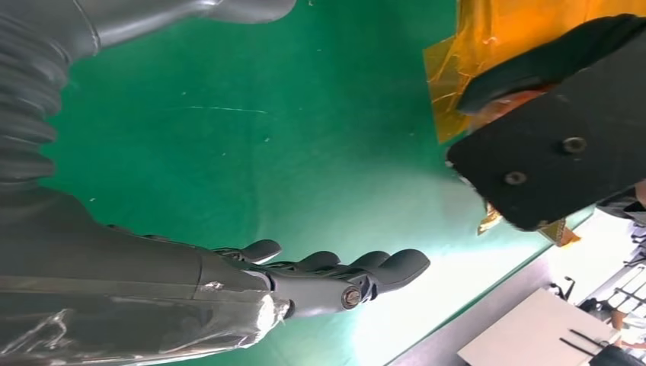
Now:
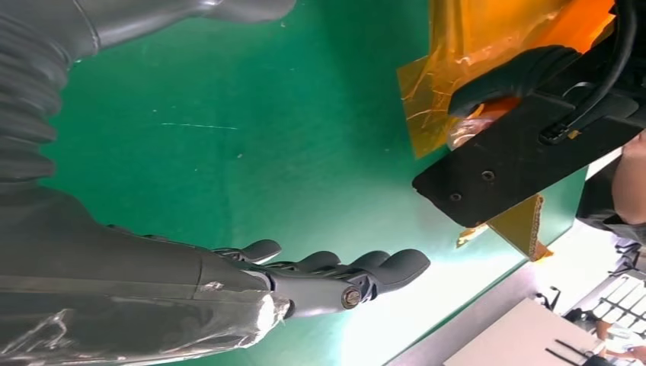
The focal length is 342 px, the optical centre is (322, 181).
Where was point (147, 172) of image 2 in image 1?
[175, 157]
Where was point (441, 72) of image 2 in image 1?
[467, 54]
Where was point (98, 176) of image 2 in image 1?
[128, 161]
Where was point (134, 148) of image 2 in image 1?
[163, 132]
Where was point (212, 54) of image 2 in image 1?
[240, 35]
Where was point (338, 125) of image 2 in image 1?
[364, 108]
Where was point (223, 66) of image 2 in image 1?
[251, 47]
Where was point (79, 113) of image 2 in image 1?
[109, 96]
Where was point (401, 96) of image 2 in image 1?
[427, 78]
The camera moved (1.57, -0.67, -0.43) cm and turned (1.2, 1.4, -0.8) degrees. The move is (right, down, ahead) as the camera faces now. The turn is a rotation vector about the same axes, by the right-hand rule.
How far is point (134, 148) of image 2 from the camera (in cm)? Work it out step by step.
In image 1: (163, 132)
Lens distortion: small
Without the rotation = (163, 132) rotated by (-1.2, -1.4, 0.8) degrees = (154, 136)
Disparity in x = 154 − 134 = 20 px
Pixels from centre = 154 − 322 = -168 px
Depth = (focal length × move right − pixels from centre × move ahead) ÷ disparity = (342 × 1.57 − (-168) × (-0.43)) ÷ 20 = (536.94 − 72.24) ÷ 20 = 464.7 ÷ 20 = 23.2 cm
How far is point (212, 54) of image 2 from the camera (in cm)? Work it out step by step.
In image 1: (240, 35)
Lens distortion: small
Without the rotation = (240, 35) rotated by (-1.2, -1.4, 0.8) degrees = (234, 41)
Disparity in x = 234 − 212 = 22 px
Pixels from centre = 234 − 322 = -88 px
Depth = (focal length × move right − pixels from centre × move ahead) ÷ disparity = (342 × 1.57 − (-88) × (-0.43)) ÷ 22 = (536.94 − 37.84) ÷ 22 = 499.1 ÷ 22 = 22.7 cm
